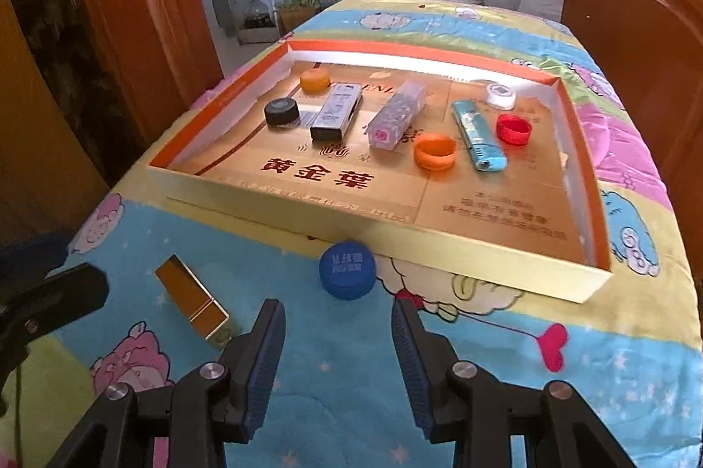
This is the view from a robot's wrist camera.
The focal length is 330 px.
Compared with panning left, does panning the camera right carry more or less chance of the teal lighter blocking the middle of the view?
more
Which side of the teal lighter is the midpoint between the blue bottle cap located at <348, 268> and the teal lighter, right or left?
left
